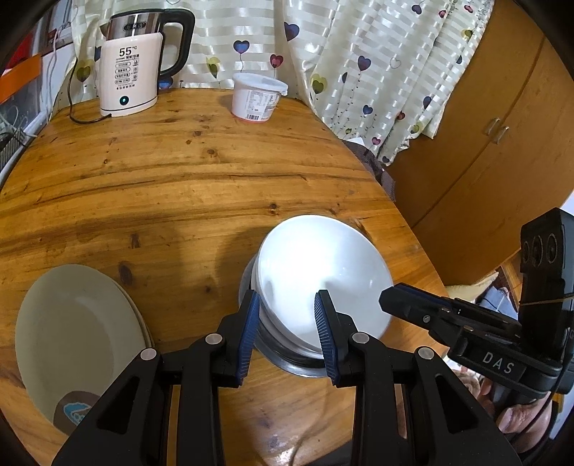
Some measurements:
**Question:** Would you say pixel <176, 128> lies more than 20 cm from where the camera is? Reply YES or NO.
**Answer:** YES

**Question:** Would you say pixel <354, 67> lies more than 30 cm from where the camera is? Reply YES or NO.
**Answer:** YES

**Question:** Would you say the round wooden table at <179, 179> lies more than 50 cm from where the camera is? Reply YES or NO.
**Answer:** NO

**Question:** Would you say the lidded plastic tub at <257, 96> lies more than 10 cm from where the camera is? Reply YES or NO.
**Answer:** YES

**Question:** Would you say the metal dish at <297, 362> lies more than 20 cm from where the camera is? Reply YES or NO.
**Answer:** NO

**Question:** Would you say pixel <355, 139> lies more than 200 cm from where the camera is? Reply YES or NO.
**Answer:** NO

